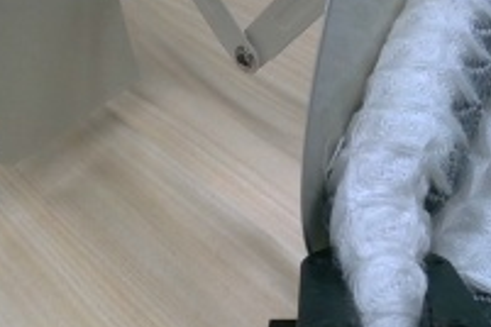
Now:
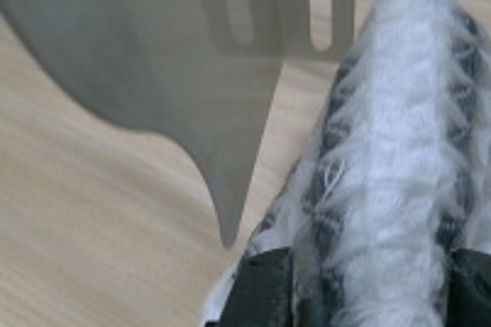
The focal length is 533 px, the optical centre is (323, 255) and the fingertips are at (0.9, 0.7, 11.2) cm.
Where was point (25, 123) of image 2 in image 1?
[181, 186]
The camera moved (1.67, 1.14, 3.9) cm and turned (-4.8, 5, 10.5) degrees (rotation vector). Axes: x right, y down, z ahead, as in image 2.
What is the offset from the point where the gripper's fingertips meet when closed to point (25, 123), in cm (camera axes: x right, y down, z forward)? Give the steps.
Same point in image 1: (181, 186)
Lens distortion: small
Without the rotation = (181, 186) rotated by (4.8, -5, -10.5) degrees = (113, 170)
Parallax in x = 113 − 25 = 88 px
Pixels from centre = 113 − 323 = -210 px
Depth = (focal length × move right − pixels from centre × move ahead) / parallax = (533 × 1.67 − (-210) × 3.9) / 88 = (890.11 − (-819)) / 88 = 1709.11 / 88 = 19.4 cm
Right of the camera ≈ -11.0 cm
Down from the camera ≈ -4.9 cm
Offset = (right, down, depth) − fingertips = (-11.0, -4.9, 19.4) − (0.9, 0.7, 11.2) = (-11.9, -5.6, 8.2) cm
If I closed now, would that point be between the fingertips? no
